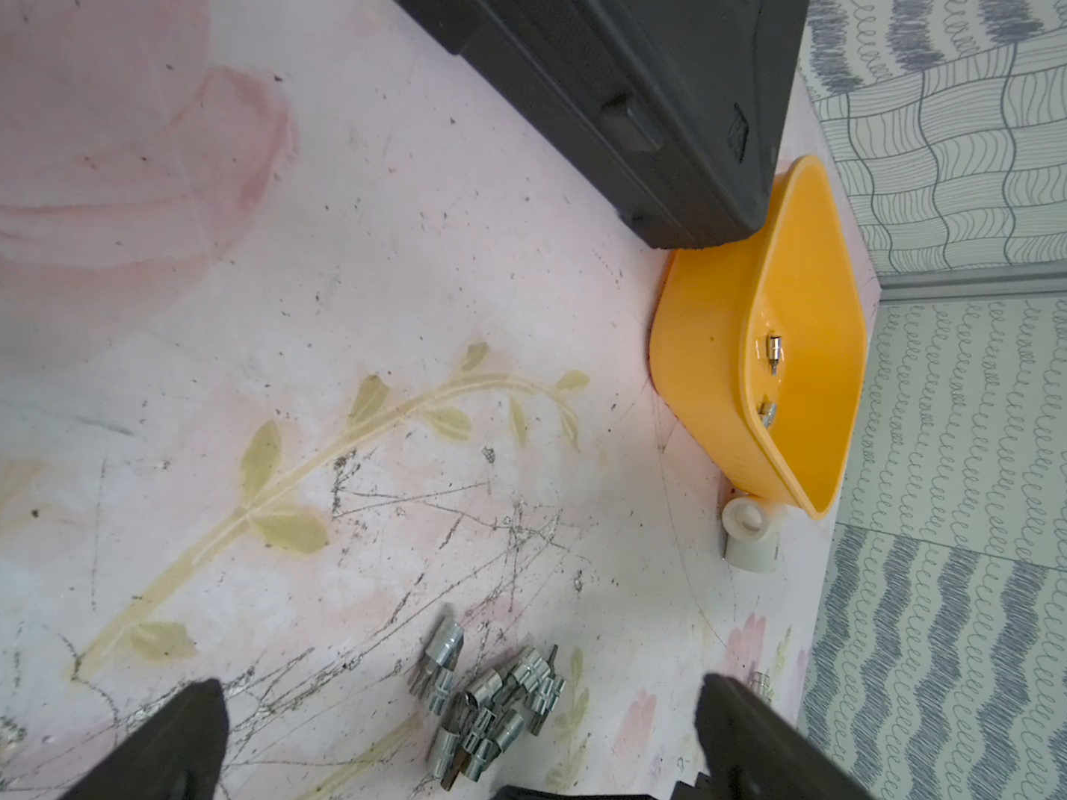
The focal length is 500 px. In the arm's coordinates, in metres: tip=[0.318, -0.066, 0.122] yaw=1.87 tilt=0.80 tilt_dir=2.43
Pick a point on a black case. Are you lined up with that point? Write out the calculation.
Black case: at (647, 76)
Going straight down, the gripper lands at: (264, 563)
Gap right in the picture ≈ 0.122 m
Gap up in the picture ≈ 0.163 m
Picture right, in the arm's axes = (cos(yaw), sin(yaw)) = (cos(1.87), sin(1.87)) = (-0.295, 0.956)
Picture up, in the arm's axes = (-sin(yaw), cos(yaw)) = (-0.956, -0.295)
Move = gap right · picture right + gap up · picture up = 0.122 · (-0.295, 0.956) + 0.163 · (-0.956, -0.295) = (-0.192, 0.069) m
Goal = tip + move = (0.318, -0.066) + (-0.192, 0.069) = (0.126, 0.003) m
Distance to move = √((-0.192)² + 0.069²) = 0.204 m
Lined up (within 0.02 m)? 0.204 ≥ 0.02, so no
